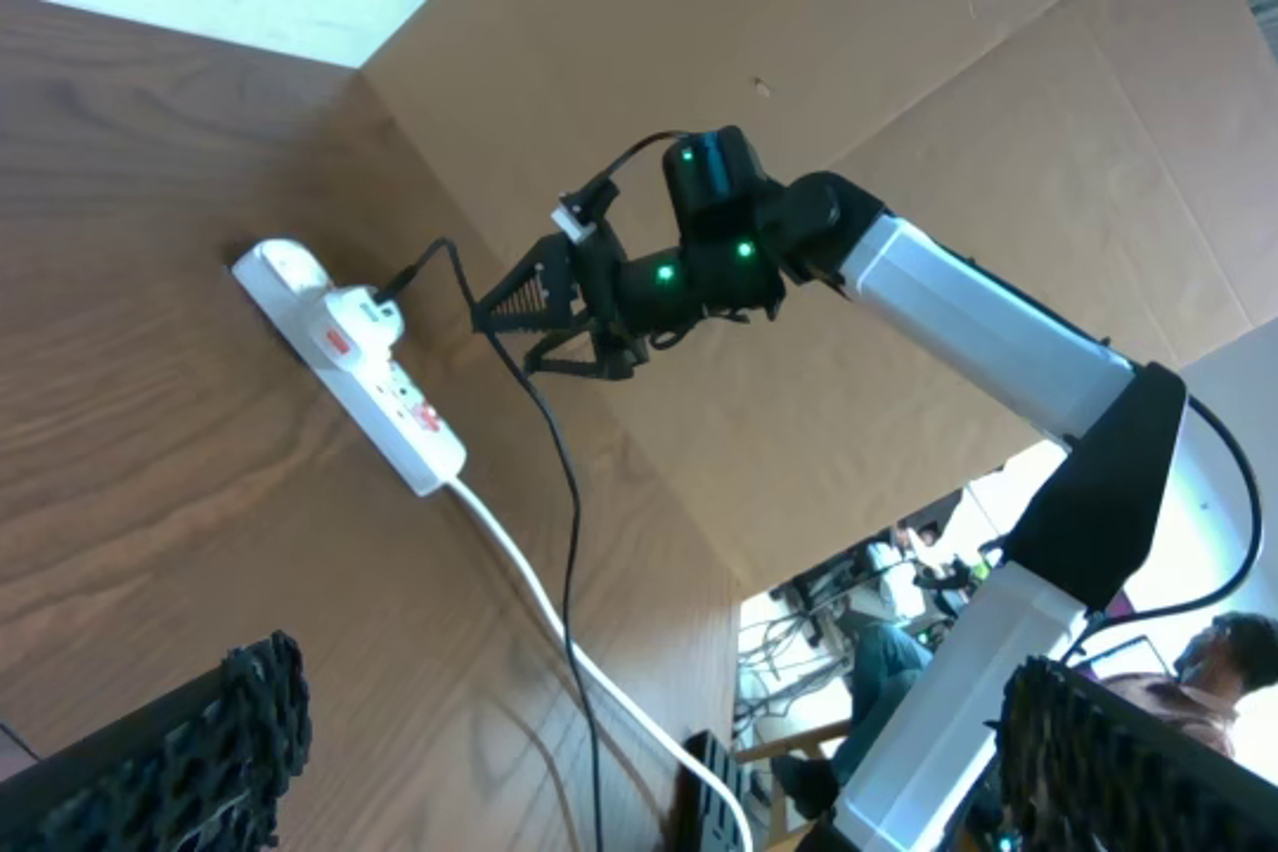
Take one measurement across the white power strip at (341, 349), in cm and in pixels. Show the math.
Physical span ≈ 20.5 cm
Edges: (258, 247), (449, 481)
Apparent span = √((449 − 258)² + (481 − 247)²) = 302 px
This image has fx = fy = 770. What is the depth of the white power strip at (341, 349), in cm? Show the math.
Depth = focal length × physical span ÷ apparent span = 770 × 20.5 ÷ 302 = 52.3 cm
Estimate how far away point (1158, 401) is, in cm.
41.5
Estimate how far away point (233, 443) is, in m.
0.440
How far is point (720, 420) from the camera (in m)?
0.973
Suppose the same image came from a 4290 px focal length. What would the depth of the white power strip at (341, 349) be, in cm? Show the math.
Depth = focal length × physical span ÷ apparent span = 4290 × 20.5 ÷ 302 = 291.2 cm
